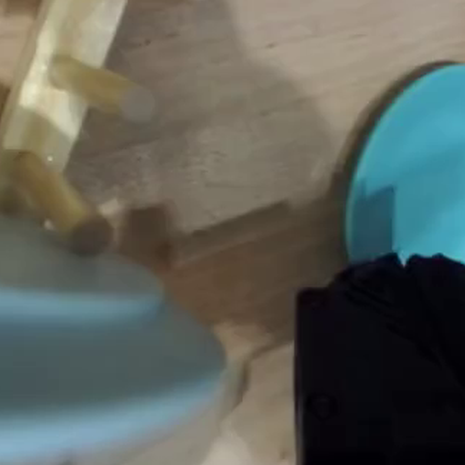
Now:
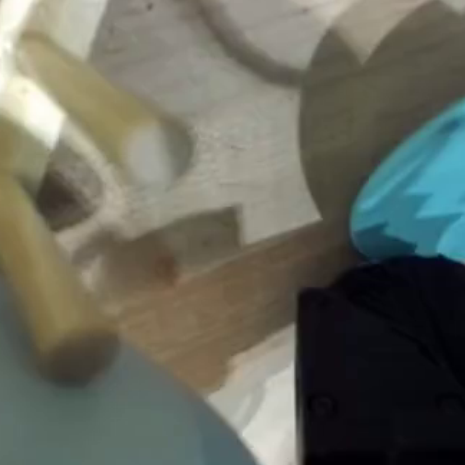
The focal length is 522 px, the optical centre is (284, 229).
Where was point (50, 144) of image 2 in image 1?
[73, 135]
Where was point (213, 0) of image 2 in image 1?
[196, 37]
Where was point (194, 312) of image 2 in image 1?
[188, 293]
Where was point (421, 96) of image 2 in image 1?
[377, 115]
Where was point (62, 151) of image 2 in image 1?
[81, 150]
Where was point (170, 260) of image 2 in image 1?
[166, 245]
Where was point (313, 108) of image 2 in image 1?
[282, 122]
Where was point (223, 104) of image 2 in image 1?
[206, 117]
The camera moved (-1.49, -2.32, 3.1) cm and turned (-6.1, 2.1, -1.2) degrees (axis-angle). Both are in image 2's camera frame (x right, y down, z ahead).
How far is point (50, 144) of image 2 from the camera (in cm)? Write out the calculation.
Same point in image 1: (73, 135)
Lens distortion: small
With the camera's turn undone = (73, 135) rotated by (6.1, -2.1, 1.2) degrees = (47, 69)
Disparity in y = 69 - 144 = -75 px
Pixels from centre = 69 - 229 = -160 px
Depth = (focal length · move down - pixels from centre · move ahead) / disparity = (522 · (-2.32) - (-160) · 3.1) / (-75) = (-1211.04 - (-496)) / (-75) = -715.04 / (-75) = 9.5 cm
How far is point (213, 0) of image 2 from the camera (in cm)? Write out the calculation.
Same point in image 1: (196, 37)
Lens distortion: small
With the camera's turn undone = (196, 37) rotated by (6.1, -2.1, 1.2) degrees = (176, -33)
Disparity in x = 176 - 213 = -37 px
Pixels from centre = 176 - 284 = -108 px
Depth = (focal length · move right - pixels from centre · move ahead) / disparity = (522 · (-1.49) - (-108) · 3.1) / (-37) = (-777.78 - (-334.8)) / (-37) = -442.98 / (-37) = 12.0 cm
